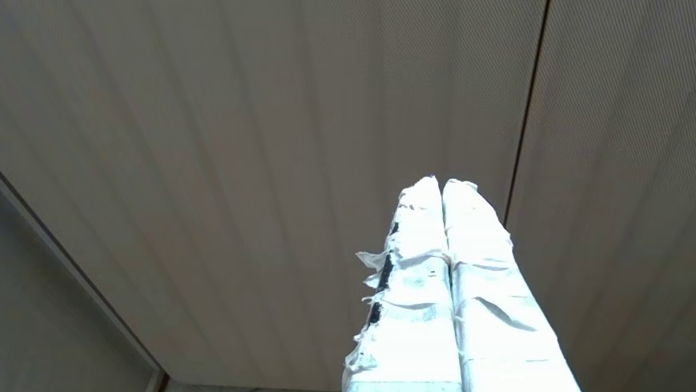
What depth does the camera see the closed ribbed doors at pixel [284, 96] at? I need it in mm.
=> I'd estimate 357 mm.
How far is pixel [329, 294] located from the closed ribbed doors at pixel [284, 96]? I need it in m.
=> roughly 0.241 m
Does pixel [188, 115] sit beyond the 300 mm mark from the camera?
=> Yes.
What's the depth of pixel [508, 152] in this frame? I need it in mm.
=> I'd say 365 mm.
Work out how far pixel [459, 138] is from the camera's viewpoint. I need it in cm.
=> About 36.3 cm.
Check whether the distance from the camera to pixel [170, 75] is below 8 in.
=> No.
